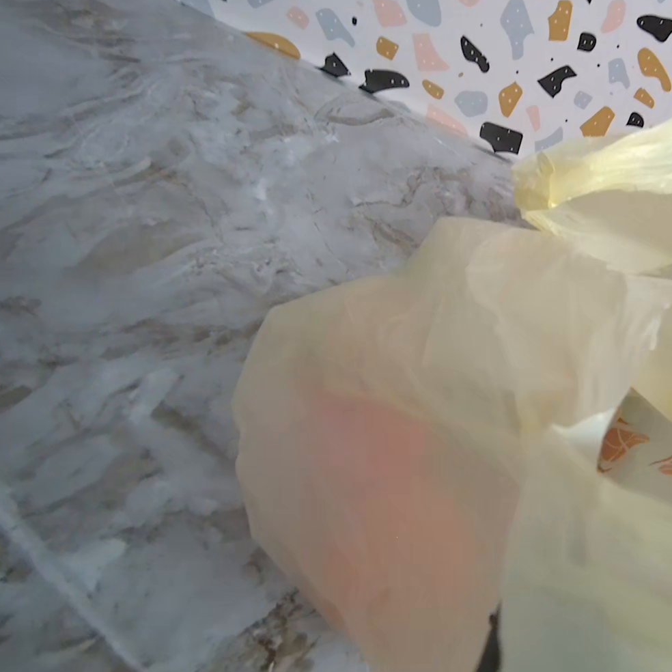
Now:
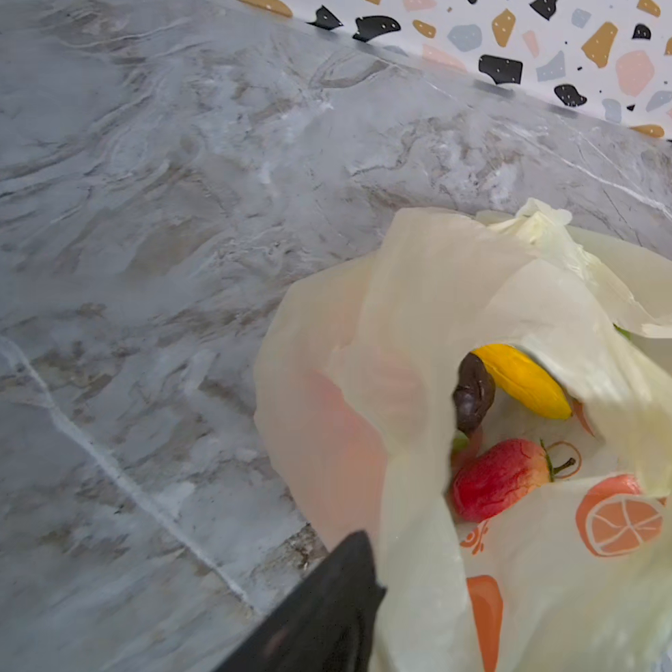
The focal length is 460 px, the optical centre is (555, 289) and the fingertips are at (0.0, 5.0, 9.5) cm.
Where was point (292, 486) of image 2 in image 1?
[275, 547]
